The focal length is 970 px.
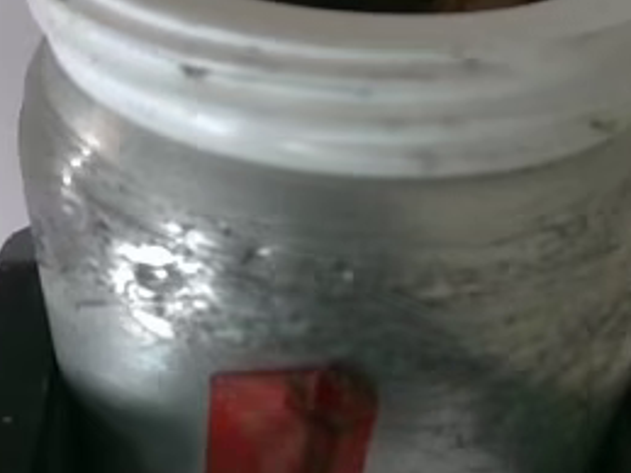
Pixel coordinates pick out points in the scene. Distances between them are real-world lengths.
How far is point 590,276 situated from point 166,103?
28 mm

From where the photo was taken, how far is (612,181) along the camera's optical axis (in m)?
0.06

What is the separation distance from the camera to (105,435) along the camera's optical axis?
0.07 metres

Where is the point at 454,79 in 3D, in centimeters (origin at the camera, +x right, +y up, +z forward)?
(0.7, 0.8, 5.1)

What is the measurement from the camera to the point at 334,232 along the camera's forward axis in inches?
2.15

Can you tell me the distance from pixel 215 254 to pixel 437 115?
15 mm

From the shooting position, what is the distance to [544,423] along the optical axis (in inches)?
2.56

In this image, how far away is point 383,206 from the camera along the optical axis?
2.13 inches

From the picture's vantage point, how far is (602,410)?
0.226 ft

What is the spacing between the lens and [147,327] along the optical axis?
59 mm

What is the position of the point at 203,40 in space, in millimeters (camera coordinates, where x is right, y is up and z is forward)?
(-6, 11, 51)

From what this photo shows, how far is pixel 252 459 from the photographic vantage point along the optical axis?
0.06 m

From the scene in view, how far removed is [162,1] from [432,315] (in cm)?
2.4

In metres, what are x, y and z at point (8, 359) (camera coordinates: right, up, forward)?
(-0.022, -0.009, 0.067)

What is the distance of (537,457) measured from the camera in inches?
2.62

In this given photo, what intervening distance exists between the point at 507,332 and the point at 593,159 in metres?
0.01
